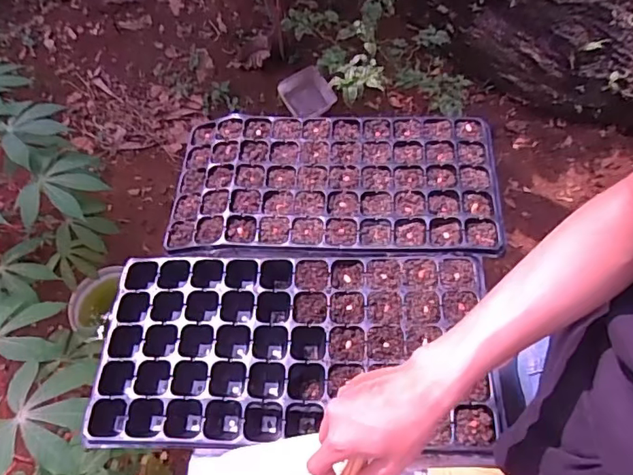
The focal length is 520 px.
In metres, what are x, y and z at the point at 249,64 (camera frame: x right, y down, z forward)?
(-0.258, -0.668, 1.999)

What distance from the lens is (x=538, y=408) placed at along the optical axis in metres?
0.546

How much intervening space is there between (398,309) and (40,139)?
0.923 meters

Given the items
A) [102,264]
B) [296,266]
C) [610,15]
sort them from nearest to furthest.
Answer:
[296,266] → [102,264] → [610,15]

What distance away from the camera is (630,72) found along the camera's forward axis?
1917mm

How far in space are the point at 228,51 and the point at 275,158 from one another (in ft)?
4.520

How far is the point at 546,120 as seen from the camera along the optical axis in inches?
84.68

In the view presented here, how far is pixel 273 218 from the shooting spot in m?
0.812

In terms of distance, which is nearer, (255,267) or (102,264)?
(255,267)

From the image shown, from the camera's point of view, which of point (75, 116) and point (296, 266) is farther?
point (75, 116)

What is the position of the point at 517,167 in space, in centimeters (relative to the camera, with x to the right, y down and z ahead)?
(79.0, -27.4, 203.8)

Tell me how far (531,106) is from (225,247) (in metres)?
1.758

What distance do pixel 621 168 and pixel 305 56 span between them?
1.306 meters

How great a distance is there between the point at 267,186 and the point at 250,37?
149.1 centimetres

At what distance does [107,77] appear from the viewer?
2.054 m

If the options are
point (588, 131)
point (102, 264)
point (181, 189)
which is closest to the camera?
point (181, 189)

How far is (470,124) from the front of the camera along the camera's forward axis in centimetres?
89.7

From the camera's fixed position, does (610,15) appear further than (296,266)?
Yes

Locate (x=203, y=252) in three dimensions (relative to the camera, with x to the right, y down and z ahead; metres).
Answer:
(-0.172, 0.023, 0.794)

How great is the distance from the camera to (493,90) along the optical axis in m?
2.178

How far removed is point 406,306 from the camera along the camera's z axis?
719 mm

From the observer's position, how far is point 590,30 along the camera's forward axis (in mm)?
1906

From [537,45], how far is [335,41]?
106.4 cm
